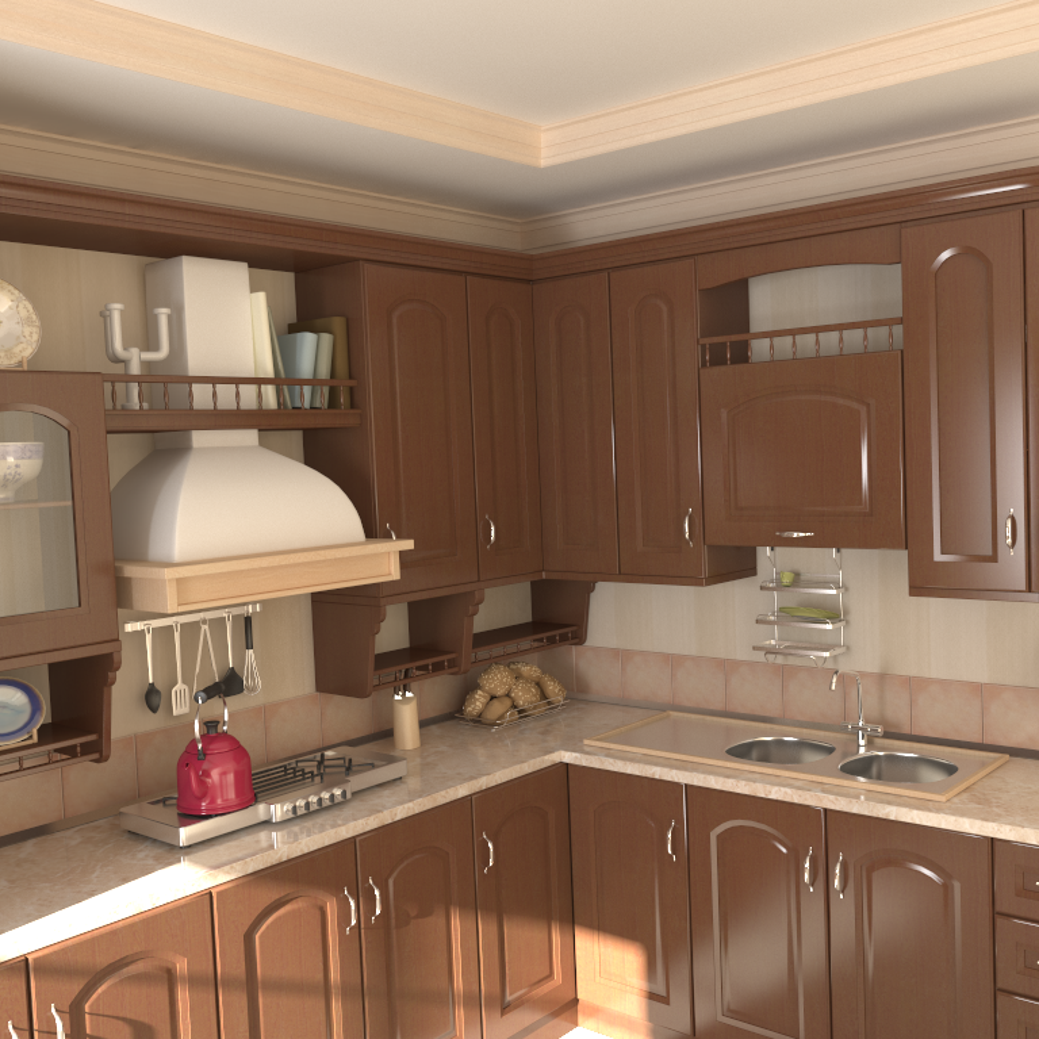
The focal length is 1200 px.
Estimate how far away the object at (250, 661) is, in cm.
330.1
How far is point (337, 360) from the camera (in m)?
3.34
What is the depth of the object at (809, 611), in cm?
350.4
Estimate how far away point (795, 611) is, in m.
3.48
